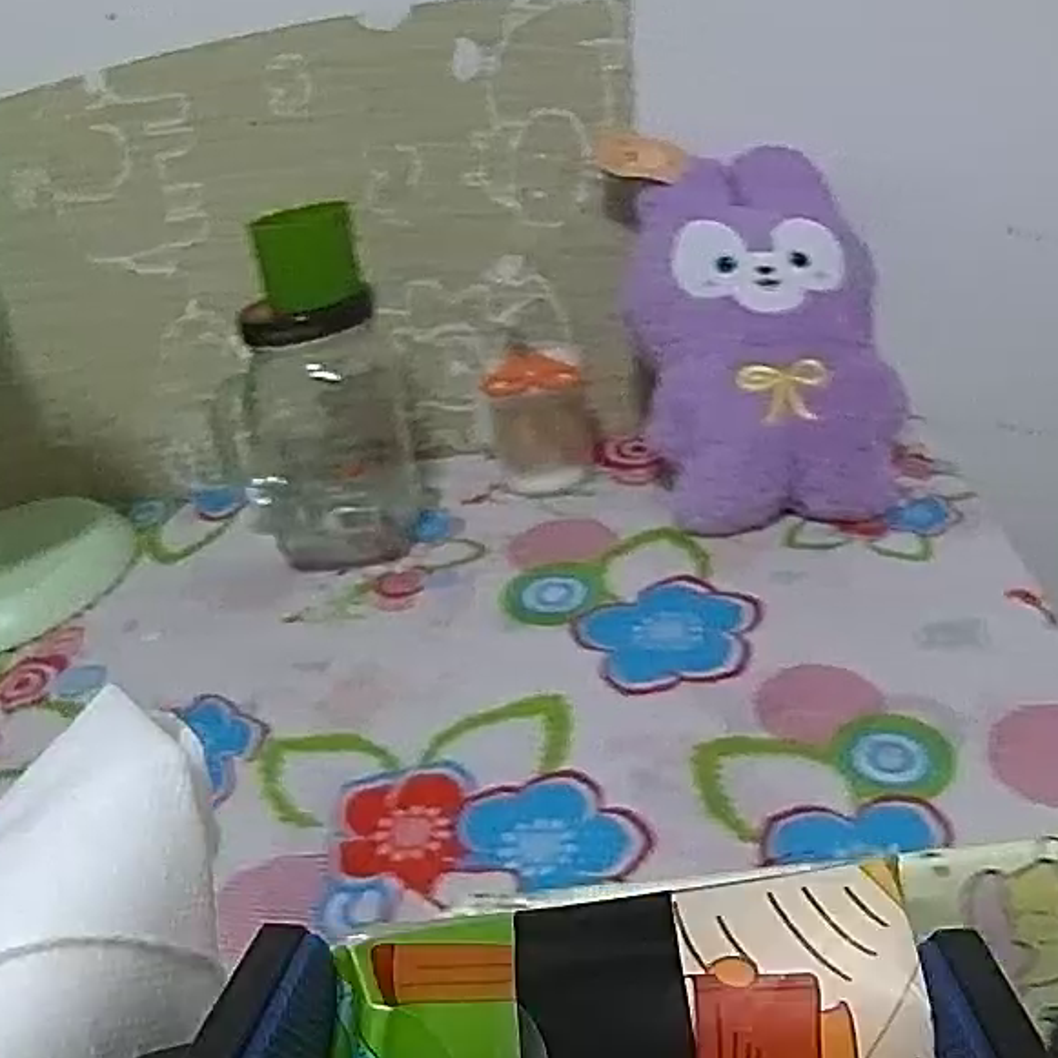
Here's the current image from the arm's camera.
### Going by the photo, to move the purple plush bunny located at <765, 337> to where the green lid located at <308, 261> is, would you go right or left?
left

### Compared with the small orange-capped jar located at <538, 419>, is the green lid located at <308, 261> on the right or the left in the picture?
left

### If the fingers spread to 23 cm, is the purple plush bunny located at <765, 337> too wide for them?
no

